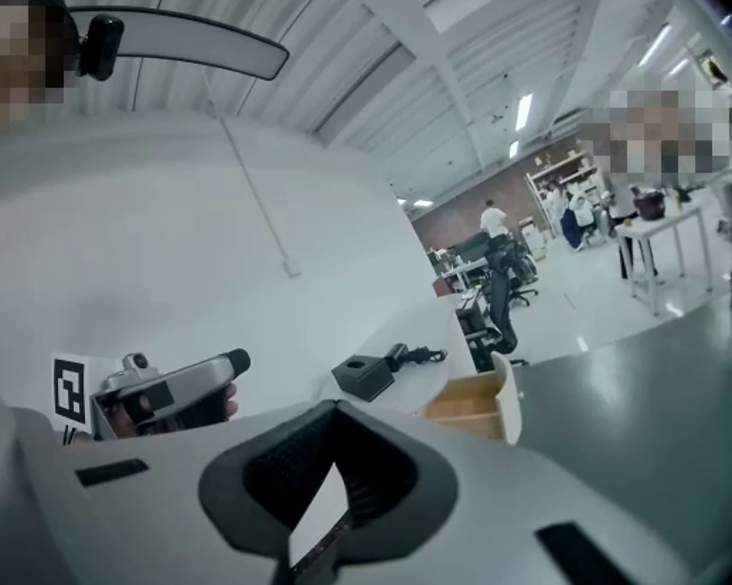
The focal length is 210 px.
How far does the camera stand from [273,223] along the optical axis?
1.10m

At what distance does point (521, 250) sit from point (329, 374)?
5996mm

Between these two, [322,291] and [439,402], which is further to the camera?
[322,291]

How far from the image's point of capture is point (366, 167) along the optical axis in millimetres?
2354

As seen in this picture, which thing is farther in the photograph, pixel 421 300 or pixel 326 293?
pixel 421 300

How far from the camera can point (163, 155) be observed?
696 mm

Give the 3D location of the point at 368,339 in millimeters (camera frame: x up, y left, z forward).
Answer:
(-299, -21, 1361)

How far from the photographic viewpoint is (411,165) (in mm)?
3625

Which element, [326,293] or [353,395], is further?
[326,293]

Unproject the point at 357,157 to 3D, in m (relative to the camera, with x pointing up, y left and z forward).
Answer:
(1.570, 0.065, 2.295)

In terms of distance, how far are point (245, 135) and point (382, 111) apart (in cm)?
154.9

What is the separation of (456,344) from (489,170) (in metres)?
5.94

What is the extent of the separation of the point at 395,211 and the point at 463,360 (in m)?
1.81

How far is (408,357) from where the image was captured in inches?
30.03

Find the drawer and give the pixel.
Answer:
(477,397)

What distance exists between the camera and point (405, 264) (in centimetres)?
213.6

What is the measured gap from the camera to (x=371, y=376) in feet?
2.16

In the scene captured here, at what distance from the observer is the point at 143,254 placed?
0.56 meters
